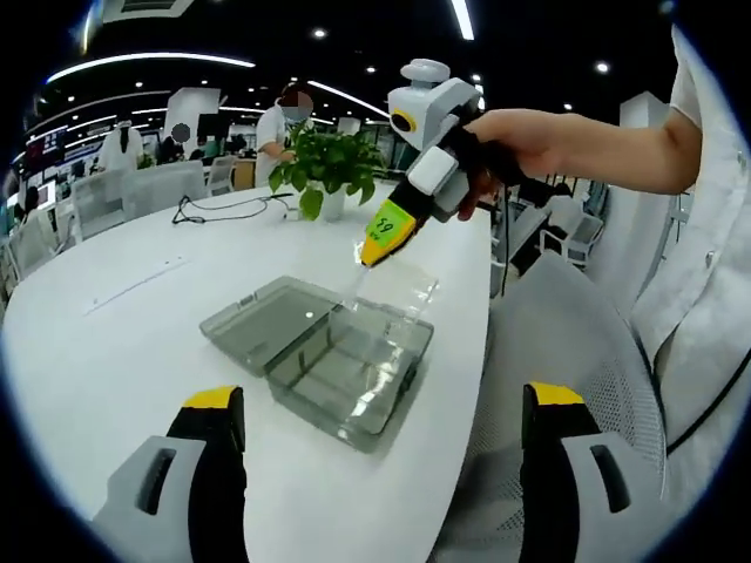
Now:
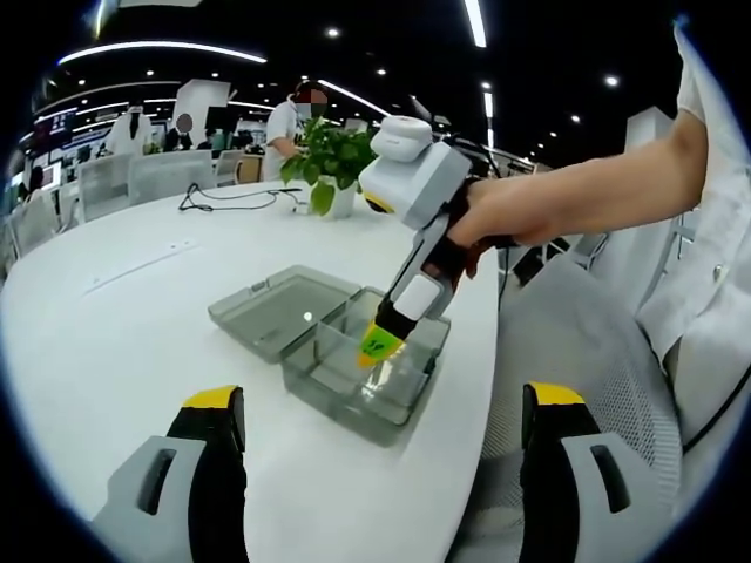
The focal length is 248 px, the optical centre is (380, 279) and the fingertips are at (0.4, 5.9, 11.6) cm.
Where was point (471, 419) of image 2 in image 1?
[455, 424]
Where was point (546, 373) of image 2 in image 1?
[537, 374]
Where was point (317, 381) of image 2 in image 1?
[299, 394]
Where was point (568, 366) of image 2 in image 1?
[559, 367]
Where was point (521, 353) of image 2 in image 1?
[513, 352]
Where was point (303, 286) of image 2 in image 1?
[290, 297]
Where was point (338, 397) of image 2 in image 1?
[319, 407]
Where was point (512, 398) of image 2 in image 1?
[500, 401]
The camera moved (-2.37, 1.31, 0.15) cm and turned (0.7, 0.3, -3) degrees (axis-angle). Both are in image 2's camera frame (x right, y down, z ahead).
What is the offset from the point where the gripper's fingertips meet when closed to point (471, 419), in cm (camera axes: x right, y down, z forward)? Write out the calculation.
Match in image 1: (455, 424)
Lens distortion: too large to triangulate
Estimated depth ≈ 20.9 cm
Right of the camera ≈ 9.1 cm
Down from the camera ≈ 14.1 cm
From the fingertips = (right, down, depth) - fingertips = (9.1, 14.1, 20.9) - (0.4, 5.9, 11.6) = (8.7, 8.2, 9.3) cm
Would closing now pinch that exact spot? no
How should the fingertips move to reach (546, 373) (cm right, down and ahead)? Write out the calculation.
Match in image 1: (537, 374)
Lens distortion: too large to triangulate
Estimated depth ≈ 22.0 cm
Right of the camera ≈ 18.8 cm
Down from the camera ≈ 10.6 cm
From the fingertips = (right, down, depth) - fingertips = (18.8, 10.6, 22.0) - (0.4, 5.9, 11.6) = (18.4, 4.7, 10.4) cm
Would closing now pinch that exact spot? no
